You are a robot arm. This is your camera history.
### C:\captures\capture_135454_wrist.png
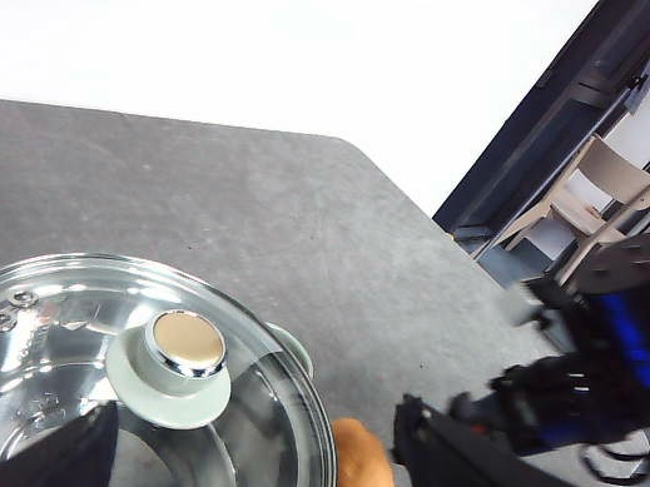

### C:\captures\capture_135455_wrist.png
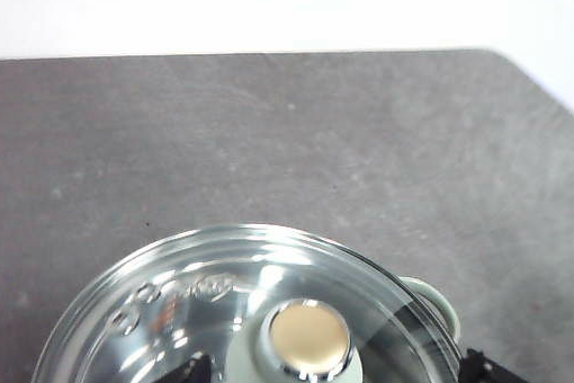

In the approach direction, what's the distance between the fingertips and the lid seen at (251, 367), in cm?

10.1 cm more.

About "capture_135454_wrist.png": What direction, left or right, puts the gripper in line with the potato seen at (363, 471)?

The potato seen at (363, 471)? right.

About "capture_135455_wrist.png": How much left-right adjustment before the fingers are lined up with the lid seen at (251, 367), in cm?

4.2 cm to the left, more or less.

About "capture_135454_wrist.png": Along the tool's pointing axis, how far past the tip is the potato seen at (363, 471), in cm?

About 28.4 cm.

